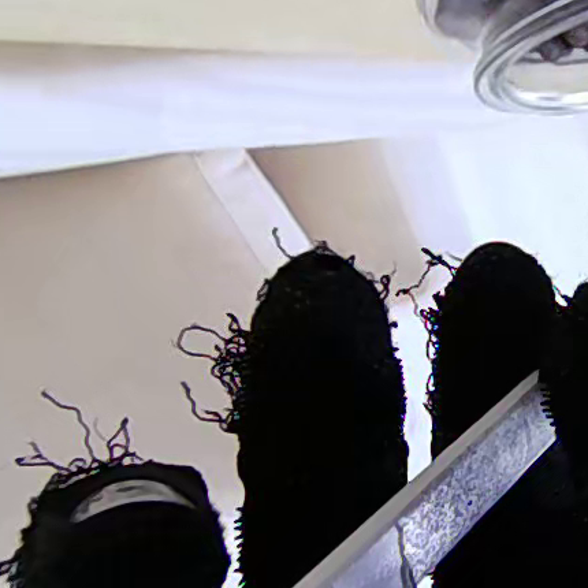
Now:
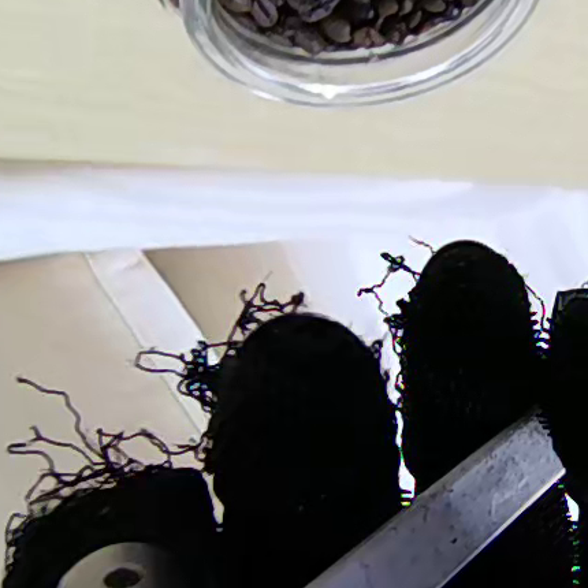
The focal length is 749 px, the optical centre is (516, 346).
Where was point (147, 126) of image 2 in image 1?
[251, 18]
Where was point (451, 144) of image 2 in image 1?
hidden
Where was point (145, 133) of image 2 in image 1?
[248, 24]
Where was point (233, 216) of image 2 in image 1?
[327, 110]
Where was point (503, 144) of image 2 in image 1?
out of view
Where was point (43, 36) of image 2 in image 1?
out of view
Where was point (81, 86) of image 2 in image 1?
out of view
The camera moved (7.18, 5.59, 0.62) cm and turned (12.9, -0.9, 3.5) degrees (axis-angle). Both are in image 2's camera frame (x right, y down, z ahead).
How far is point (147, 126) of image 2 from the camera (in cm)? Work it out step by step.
Same point in image 1: (251, 18)
Lens distortion: small
Without the rotation = (251, 18) rotated by (-12.9, 0.9, -3.5) degrees = (268, 220)
Shift in x = 268 - 147 = 121 px
Pixels from centre = 268 - 516 = -248 px
Depth = (focal length * move right - pixels from centre * move ahead) / shift = (749 * 7.18 - (-248) * 0.62) / 121 = (5377.82 - (-153.76)) / 121 = 5531.58 / 121 = 45.7 cm
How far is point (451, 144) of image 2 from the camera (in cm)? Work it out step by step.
Same point in image 1: hidden, so can't triangulate
Depth by eye: about 57.9 cm
